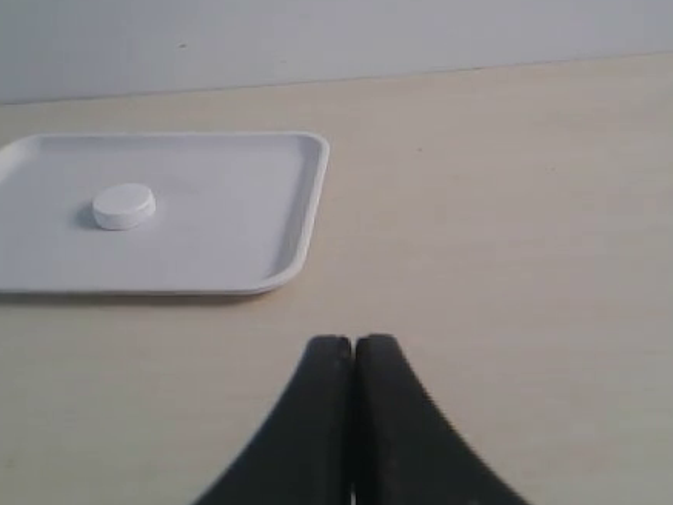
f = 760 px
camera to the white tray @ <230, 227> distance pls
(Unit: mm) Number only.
498
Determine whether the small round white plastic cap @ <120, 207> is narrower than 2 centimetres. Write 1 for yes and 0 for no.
0
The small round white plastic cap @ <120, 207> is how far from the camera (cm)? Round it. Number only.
51
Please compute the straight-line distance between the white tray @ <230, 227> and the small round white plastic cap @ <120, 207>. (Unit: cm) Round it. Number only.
8
